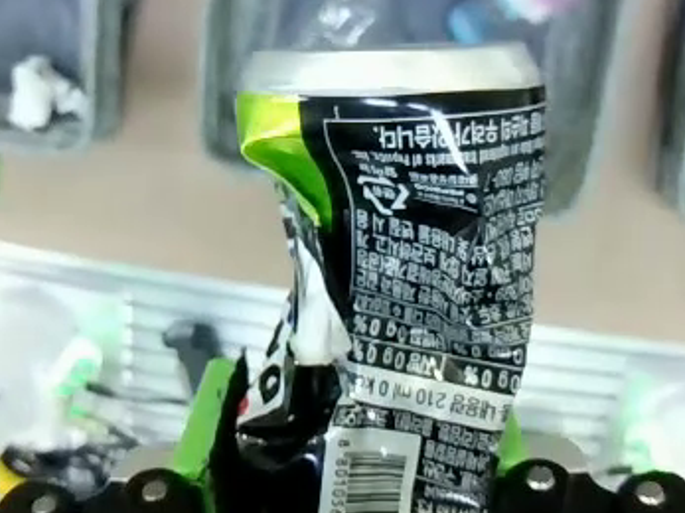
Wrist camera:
Q: From the dark can at (409, 334), how far is the point at (85, 101)?
A: 47.0 cm
Q: Give me the depth of the dark can at (409, 334).
A: 10.6 cm
Q: What distance is the point at (85, 101) from the camera at?
A: 51.1 cm
Q: what's the real distance the point at (352, 296) to the point at (91, 121)
A: 46.8 cm
Q: How far would I have to move to get from the point at (233, 433) to the point at (83, 395) in a straight line?
A: 76.3 cm
